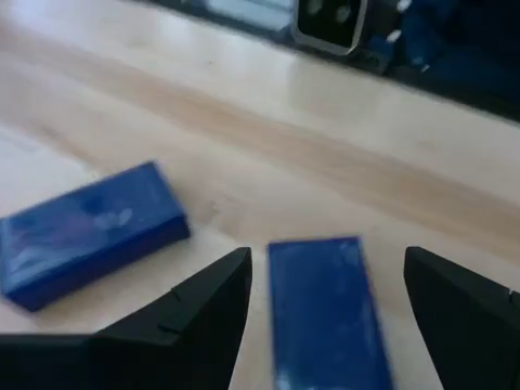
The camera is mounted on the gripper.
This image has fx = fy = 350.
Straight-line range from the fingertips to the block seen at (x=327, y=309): 16 mm.
